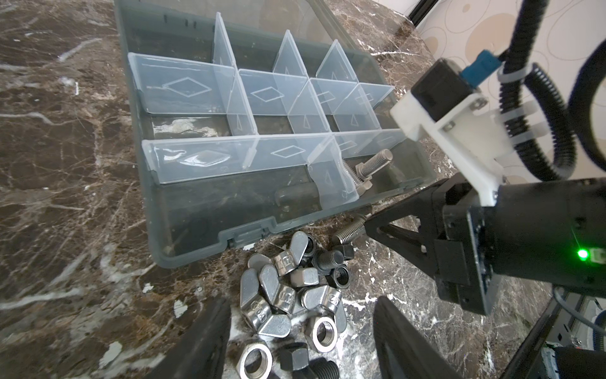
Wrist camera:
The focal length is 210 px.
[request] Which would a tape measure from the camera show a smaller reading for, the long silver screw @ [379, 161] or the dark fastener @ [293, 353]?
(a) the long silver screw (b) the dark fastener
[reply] b
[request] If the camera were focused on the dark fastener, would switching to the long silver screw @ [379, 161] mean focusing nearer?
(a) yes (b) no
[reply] b
